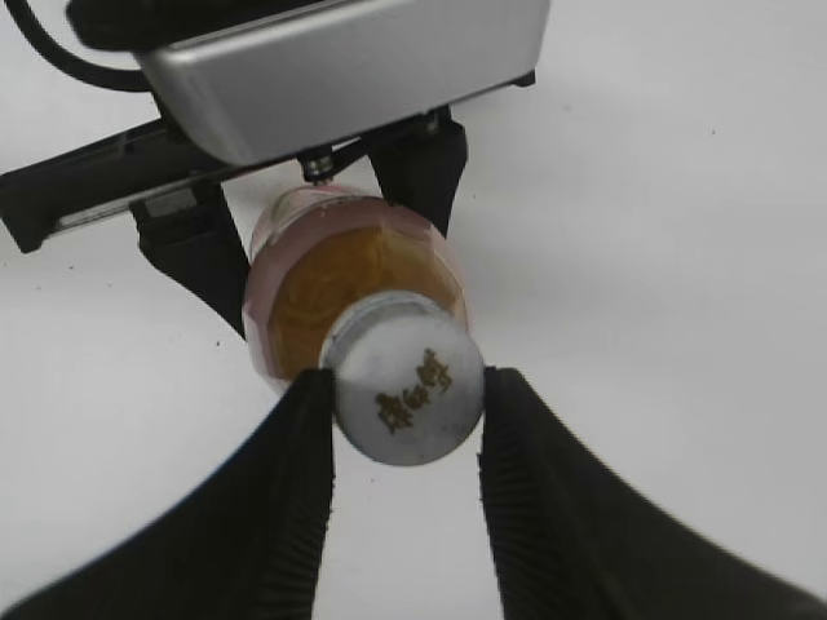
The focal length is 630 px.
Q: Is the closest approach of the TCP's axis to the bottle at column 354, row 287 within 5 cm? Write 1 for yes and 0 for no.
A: 1
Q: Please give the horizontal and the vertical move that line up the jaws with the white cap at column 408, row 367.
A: 0.0 cm left, then 2.2 cm up
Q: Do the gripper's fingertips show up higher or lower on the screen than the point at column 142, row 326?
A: lower
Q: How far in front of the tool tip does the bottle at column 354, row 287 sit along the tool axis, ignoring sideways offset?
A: 1.2 cm
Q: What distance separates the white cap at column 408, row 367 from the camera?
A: 9.6 cm
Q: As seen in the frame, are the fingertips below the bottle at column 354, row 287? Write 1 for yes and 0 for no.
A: 1
